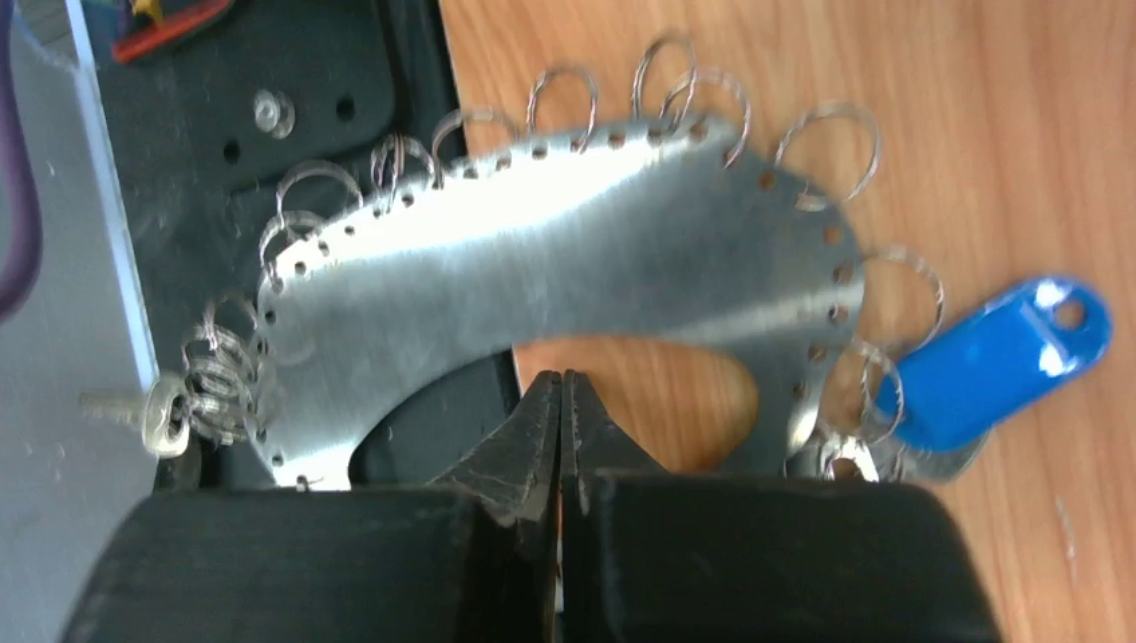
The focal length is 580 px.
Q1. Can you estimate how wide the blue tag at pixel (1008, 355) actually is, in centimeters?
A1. 2.2 centimeters

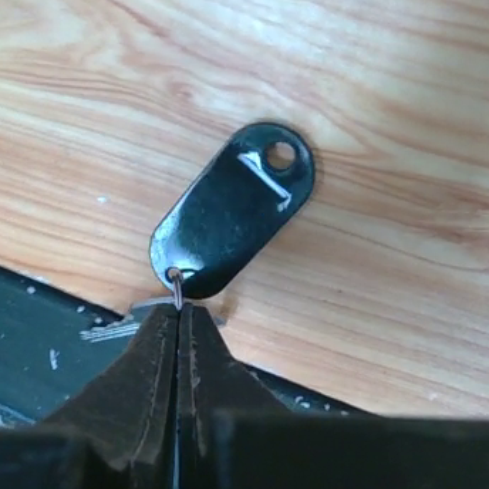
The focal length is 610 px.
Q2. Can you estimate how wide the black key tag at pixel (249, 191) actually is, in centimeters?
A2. 2.3 centimeters

